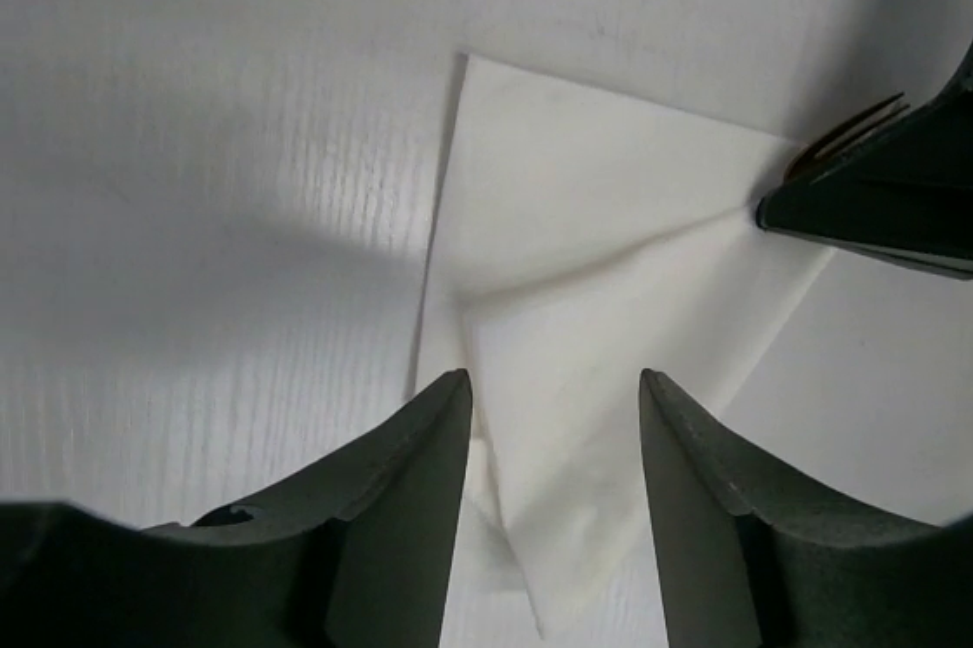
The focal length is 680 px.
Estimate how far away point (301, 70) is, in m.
0.16
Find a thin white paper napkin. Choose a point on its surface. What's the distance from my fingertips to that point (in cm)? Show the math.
Where the fingertips would meet: at (536, 384), depth ~ 14.9 cm
Thin white paper napkin: at (600, 252), depth ~ 21.5 cm
Ahead = object depth - fingertip depth = 21.5 - 14.9 = 6.6 cm
Right of the fingertips ~ 2.0 cm
Down from the fingertips ~ -3.5 cm
Distance = sqrt(ahead**2 + right**2 + down**2) = sqrt(6.6**2 + 2.0**2 + (-3.5)**2) = 7.7 cm
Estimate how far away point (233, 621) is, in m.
0.05
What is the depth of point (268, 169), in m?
0.17
